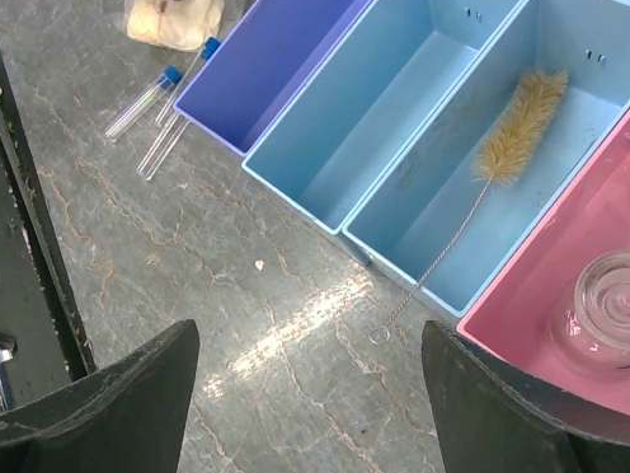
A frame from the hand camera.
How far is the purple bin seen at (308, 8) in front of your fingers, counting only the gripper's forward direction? 283 millimeters
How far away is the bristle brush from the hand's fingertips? 179 millimeters
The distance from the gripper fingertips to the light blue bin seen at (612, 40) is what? 227 millimeters
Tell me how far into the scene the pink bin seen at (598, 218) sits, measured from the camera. 275 millimeters
